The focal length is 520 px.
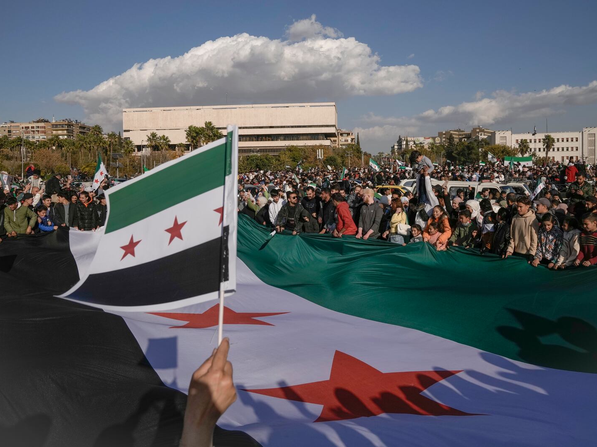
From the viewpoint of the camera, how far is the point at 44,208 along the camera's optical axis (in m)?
10.7

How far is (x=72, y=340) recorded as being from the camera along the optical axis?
13.4 feet

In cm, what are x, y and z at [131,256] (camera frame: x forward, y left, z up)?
(283, 91, -18)

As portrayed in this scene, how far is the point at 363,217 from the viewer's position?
360 inches

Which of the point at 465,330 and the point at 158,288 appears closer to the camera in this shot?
the point at 158,288

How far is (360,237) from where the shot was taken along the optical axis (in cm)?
885

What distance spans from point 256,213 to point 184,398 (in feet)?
28.9

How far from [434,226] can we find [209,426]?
269 inches

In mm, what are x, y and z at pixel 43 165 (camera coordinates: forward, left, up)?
(73195, 35841, 8148)

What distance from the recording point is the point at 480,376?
4.56 metres

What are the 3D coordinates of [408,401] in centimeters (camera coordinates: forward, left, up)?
(411, -87, -141)

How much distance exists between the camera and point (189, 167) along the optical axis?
109 inches

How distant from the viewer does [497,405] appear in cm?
390

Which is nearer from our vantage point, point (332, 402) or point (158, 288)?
point (158, 288)

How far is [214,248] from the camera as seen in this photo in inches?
102

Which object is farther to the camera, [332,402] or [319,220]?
[319,220]

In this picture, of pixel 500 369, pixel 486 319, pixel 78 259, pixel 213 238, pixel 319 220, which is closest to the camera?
pixel 213 238

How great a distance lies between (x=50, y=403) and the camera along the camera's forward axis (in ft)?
10.9

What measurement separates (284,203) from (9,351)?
28.0 feet

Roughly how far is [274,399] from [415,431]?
126 centimetres

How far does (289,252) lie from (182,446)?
6.52 m

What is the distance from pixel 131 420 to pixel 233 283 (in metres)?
1.55

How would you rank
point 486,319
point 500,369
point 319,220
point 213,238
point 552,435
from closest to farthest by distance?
point 213,238, point 552,435, point 500,369, point 486,319, point 319,220
